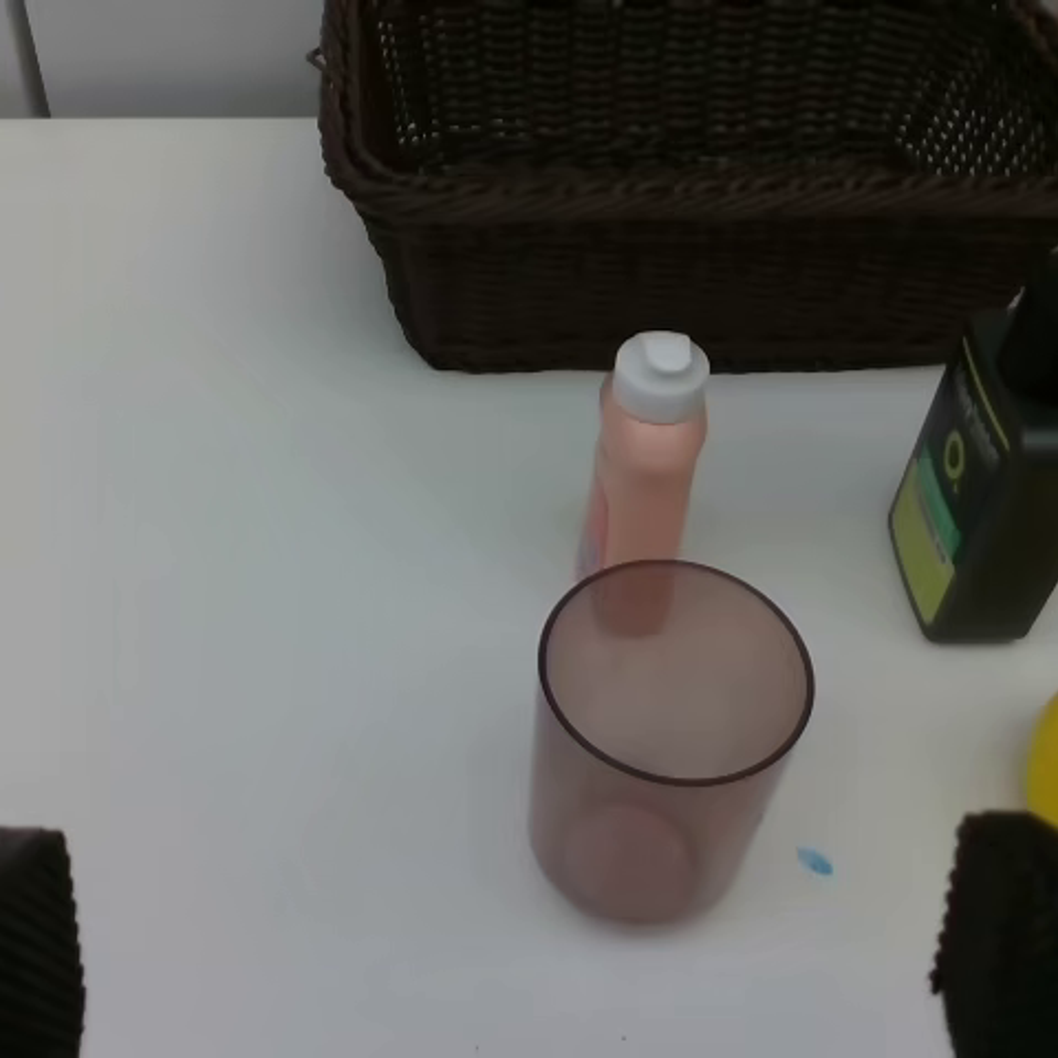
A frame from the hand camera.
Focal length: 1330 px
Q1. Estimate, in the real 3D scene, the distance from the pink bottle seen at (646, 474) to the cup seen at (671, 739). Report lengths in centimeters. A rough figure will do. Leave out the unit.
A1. 8

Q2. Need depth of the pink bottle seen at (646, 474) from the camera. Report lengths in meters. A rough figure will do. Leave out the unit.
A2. 0.40

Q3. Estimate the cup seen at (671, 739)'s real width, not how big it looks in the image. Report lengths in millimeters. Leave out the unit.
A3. 65

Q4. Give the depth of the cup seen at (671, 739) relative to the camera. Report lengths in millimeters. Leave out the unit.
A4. 378

